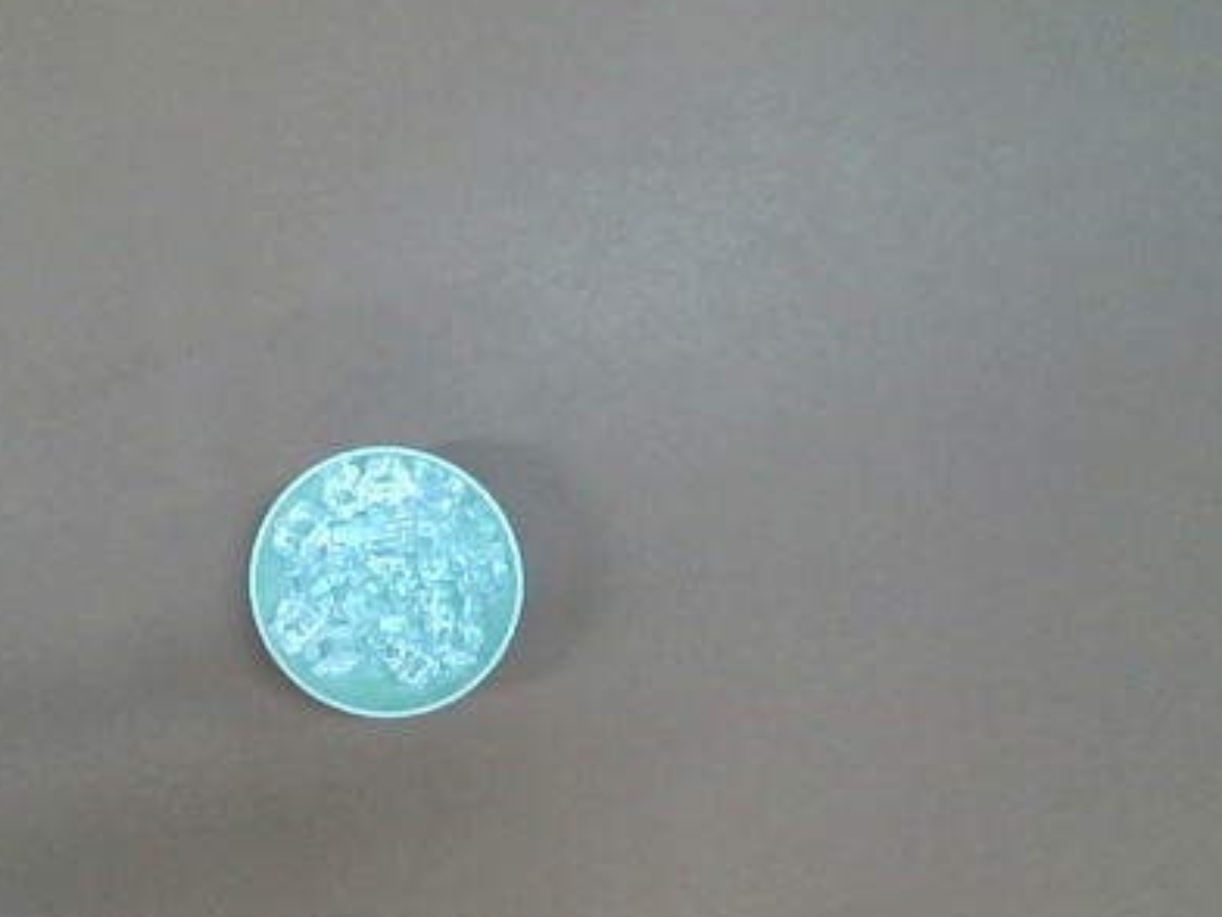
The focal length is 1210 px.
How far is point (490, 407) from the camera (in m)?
0.63
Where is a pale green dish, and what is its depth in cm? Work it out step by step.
Position in the image: (494, 637)
Edge pixels: (247, 583), (525, 583)
Span in the image = 525 − 247 = 278 px
Actual span ≈ 13.7 cm
Depth = focal length × actual span ÷ span in the image = 1210 × 13.7 ÷ 278 = 59.6 cm
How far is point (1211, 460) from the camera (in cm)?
63.6
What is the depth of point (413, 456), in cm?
59.2
